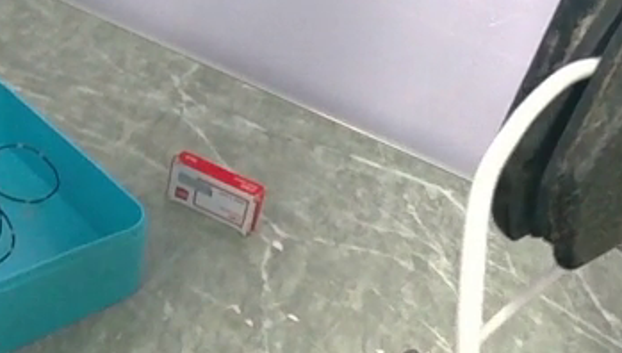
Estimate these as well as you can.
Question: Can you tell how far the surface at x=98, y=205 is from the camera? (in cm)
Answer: 56.2

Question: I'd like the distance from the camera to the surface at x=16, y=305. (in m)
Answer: 0.472

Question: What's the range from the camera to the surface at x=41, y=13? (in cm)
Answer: 79.8

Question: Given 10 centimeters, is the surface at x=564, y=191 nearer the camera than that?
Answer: yes

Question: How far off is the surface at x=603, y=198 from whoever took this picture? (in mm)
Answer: 77

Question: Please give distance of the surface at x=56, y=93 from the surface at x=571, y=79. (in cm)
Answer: 66.9

